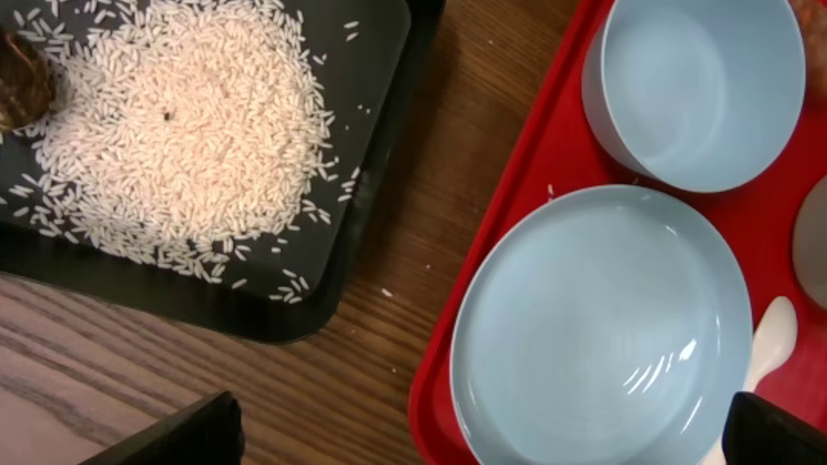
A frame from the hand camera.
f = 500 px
Operator: how far to strafe and how far to raise or lower to aim at the bowl at x=695, y=71
[m] Round it. Number only. Positive means left and down.
Robot: [-0.12, -0.03]
Operator: Project the fingertip-to-white spoon vector onto the approach axis: how long is it (m)? Round it. Number only.
Robot: 0.19
Operator: how far till the fingertips are even with the bowl at x=695, y=71
[m] Round it. Number only.
Robot: 0.24
Operator: Relative to the gripper, how far over to the left or right is the white spoon (m)? Round it. Number only. Use signs: + is left.
Robot: -0.18
